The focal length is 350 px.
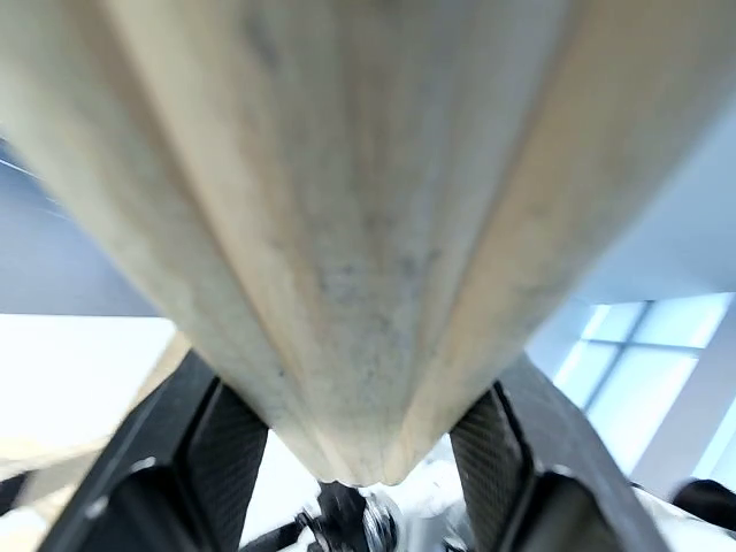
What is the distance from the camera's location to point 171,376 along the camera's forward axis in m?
0.064

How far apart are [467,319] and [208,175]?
0.037m

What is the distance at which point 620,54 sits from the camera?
0.028 m

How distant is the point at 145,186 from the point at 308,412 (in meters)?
0.050

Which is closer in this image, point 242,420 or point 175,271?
point 175,271

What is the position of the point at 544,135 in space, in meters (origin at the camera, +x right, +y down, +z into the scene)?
(0.016, -0.015, 0.033)

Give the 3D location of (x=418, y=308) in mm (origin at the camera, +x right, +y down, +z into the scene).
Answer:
(7, 2, 47)

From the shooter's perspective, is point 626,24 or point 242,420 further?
point 242,420

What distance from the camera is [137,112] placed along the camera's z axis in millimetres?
30

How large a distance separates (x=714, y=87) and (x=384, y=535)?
0.348m

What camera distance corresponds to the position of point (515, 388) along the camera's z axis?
60 millimetres

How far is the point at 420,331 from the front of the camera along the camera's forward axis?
51 millimetres

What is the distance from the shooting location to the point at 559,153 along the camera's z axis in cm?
3.3

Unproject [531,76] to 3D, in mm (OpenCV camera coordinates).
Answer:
(14, -19, 30)

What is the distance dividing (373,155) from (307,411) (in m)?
0.053

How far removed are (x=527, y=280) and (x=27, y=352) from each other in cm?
65.0

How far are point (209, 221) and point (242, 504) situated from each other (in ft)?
0.194

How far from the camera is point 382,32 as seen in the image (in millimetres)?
27

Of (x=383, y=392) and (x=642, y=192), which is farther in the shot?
(x=383, y=392)

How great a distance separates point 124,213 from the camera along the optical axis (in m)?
0.037

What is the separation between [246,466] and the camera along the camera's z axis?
70mm
